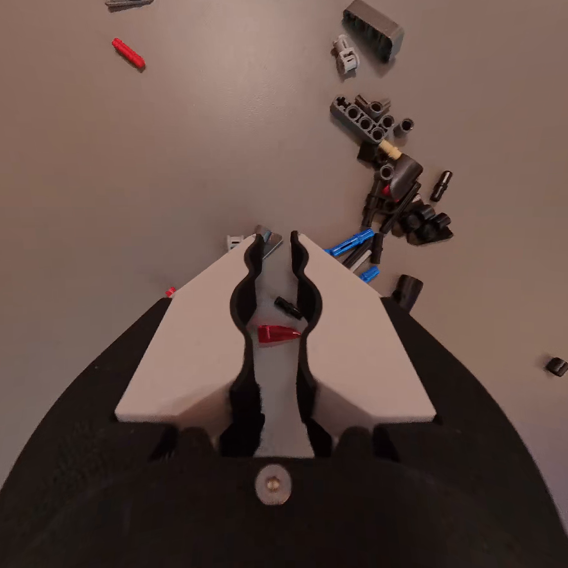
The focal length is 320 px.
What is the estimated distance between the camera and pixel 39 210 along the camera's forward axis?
0.148 metres

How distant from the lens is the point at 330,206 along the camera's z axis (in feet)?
0.535

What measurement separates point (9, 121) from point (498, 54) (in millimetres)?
247

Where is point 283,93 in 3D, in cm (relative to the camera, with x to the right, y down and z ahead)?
(0.0, -9.7, 15.3)

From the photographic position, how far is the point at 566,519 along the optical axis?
20.0 cm

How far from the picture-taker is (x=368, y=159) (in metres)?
0.157

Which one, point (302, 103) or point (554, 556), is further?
point (302, 103)

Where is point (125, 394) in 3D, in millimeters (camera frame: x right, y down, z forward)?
(-34, 23, 67)

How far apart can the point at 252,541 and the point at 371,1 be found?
213mm

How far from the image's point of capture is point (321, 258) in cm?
11.3

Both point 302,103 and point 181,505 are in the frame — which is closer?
point 181,505

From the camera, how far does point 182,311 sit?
0.088m

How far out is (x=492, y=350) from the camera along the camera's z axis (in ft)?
0.598

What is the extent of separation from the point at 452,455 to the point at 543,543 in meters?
0.015

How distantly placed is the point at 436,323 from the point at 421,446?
0.130 m

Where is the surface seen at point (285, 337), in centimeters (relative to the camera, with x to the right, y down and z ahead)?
(0.1, 2.6, 16.4)

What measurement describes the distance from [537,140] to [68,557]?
238mm

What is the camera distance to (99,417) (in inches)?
2.50

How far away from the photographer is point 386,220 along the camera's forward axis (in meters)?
0.163

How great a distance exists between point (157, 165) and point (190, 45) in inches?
2.36
